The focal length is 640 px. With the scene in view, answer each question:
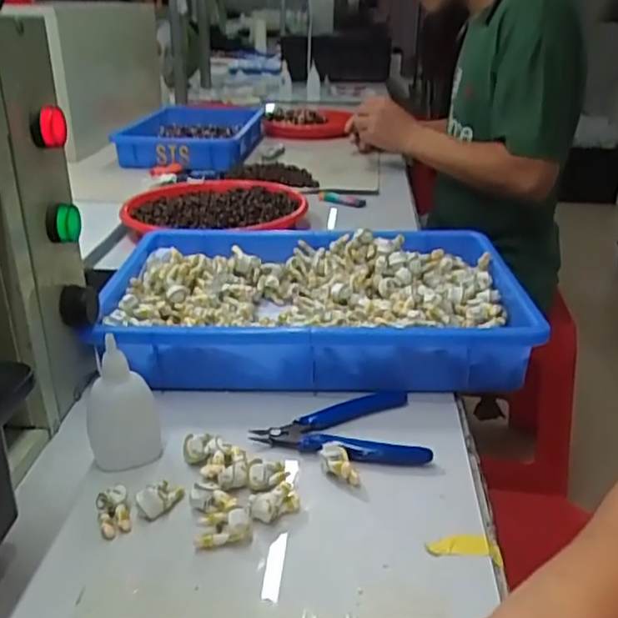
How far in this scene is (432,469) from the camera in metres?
0.43

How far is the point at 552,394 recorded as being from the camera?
137.6 cm

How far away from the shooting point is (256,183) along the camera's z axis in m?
1.00

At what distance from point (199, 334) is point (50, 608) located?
215 mm

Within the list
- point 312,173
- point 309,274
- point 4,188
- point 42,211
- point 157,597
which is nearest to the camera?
point 157,597

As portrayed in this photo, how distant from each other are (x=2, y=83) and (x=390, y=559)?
360 mm

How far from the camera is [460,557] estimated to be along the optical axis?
0.37m

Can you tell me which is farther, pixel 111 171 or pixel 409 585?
pixel 111 171

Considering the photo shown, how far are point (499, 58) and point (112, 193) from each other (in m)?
0.75

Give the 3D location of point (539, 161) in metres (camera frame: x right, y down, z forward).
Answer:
(0.374, -0.240, 1.044)

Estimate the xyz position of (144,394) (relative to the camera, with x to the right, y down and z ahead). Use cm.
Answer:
(-11.1, 5.8, 43.4)

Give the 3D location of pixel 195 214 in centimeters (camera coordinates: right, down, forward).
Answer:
(-15.7, -13.1, 89.2)

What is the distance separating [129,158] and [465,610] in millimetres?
1056

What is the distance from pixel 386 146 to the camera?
1310 millimetres

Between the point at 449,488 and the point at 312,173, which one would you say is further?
the point at 312,173

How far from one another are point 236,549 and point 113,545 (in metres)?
0.07

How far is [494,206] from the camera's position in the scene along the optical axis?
47.80 inches

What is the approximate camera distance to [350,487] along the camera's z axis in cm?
41.6

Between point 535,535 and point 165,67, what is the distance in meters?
1.74

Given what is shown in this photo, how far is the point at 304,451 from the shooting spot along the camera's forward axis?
45.0 cm

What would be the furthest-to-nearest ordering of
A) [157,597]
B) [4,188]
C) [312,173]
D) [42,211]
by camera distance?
[312,173] → [42,211] → [4,188] → [157,597]

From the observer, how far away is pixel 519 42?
0.98 meters

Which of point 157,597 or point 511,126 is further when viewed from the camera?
point 511,126
